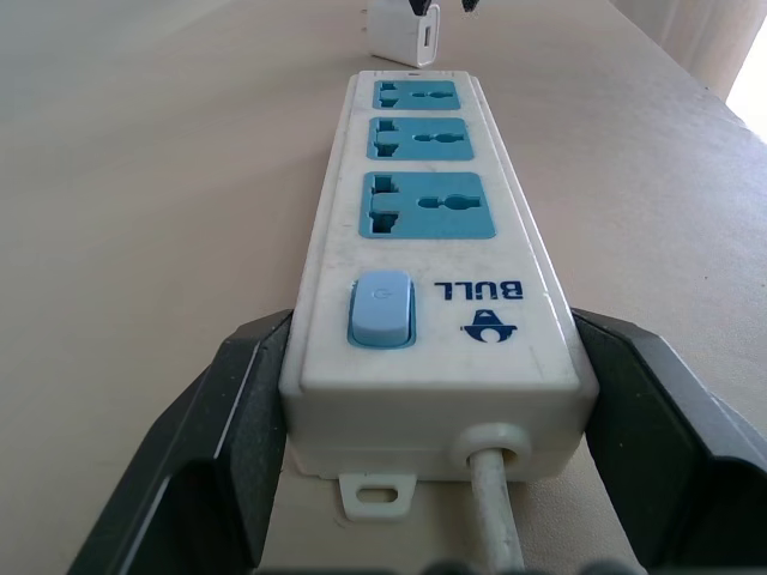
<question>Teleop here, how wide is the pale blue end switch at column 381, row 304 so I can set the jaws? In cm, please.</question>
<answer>1.1 cm</answer>
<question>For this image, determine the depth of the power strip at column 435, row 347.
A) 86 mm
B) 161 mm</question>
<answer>A) 86 mm</answer>
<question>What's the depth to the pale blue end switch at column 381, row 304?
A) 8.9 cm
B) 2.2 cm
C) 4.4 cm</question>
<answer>A) 8.9 cm</answer>
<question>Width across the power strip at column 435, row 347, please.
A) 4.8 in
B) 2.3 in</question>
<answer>B) 2.3 in</answer>
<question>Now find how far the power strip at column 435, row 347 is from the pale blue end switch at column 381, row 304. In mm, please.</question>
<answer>13 mm</answer>
